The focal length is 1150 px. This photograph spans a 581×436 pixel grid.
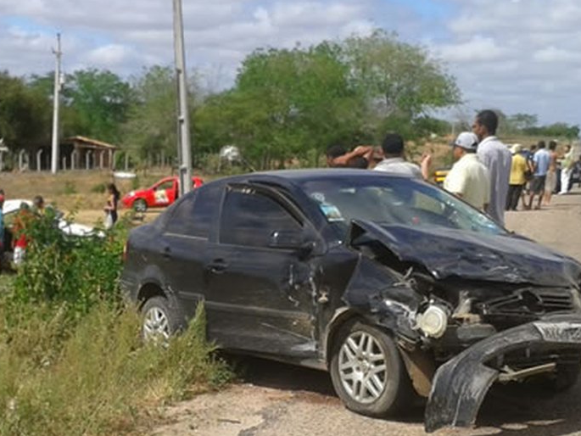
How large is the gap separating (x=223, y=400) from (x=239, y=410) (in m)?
0.32

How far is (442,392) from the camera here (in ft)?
21.1

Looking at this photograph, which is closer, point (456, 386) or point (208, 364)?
point (456, 386)

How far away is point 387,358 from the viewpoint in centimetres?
687

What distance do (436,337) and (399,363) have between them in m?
0.35

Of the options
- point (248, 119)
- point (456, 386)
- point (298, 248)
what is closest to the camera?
point (456, 386)

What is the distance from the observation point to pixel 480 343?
6635 mm

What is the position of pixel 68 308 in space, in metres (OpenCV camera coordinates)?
(-1.91, 0.78, 9.87)

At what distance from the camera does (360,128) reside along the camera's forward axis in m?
61.7

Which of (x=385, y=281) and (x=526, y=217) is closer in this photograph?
(x=385, y=281)

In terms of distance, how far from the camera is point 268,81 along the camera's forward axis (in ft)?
208

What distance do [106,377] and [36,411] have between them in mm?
1078

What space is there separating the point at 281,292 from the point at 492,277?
1527mm

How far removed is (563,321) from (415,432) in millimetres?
1094

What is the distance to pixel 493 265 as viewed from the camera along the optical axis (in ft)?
22.6

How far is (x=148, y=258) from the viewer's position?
903 centimetres

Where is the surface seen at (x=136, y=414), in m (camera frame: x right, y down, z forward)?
(-0.94, 1.21, 7.06)

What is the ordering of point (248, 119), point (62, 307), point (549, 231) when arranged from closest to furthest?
point (62, 307), point (549, 231), point (248, 119)

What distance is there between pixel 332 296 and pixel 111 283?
11.3ft

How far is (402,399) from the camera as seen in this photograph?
6.88 metres

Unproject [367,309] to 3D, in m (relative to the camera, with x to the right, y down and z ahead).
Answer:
(0.47, 0.55, 6.98)

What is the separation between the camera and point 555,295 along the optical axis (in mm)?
7044

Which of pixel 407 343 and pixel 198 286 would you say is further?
pixel 198 286
